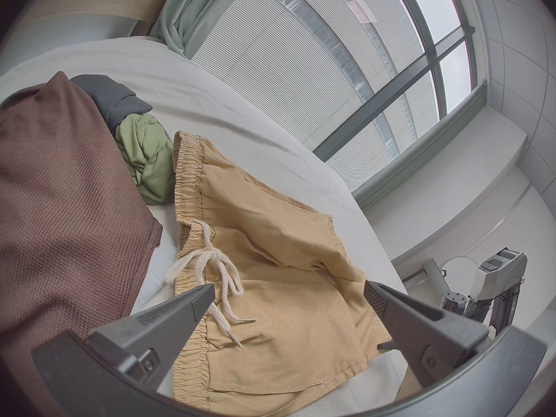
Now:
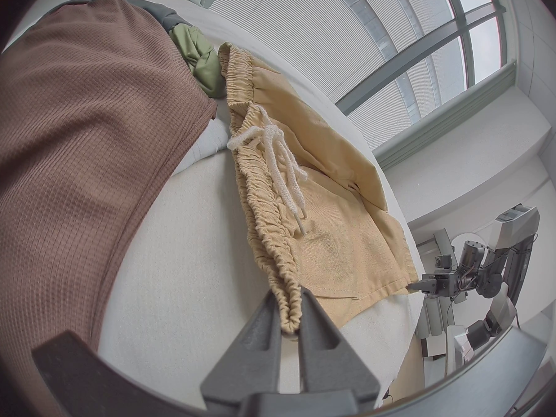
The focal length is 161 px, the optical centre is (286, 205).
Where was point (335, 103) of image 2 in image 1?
[315, 150]
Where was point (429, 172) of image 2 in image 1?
[411, 205]
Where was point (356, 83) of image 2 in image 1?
[335, 127]
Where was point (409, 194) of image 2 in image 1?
[394, 229]
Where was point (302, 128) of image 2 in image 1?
[253, 241]
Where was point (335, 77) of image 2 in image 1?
[314, 123]
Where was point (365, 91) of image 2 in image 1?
[344, 135]
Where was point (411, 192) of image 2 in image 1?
[396, 227]
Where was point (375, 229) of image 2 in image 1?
[343, 311]
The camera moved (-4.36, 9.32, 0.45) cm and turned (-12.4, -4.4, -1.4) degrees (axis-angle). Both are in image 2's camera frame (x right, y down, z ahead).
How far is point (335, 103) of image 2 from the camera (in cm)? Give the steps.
Same point in image 1: (315, 150)
Lens distortion: too large to triangulate
Estimated depth: about 128.1 cm
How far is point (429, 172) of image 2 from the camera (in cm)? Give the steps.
Same point in image 1: (411, 205)
Lens distortion: too large to triangulate
Estimated depth: about 152.0 cm
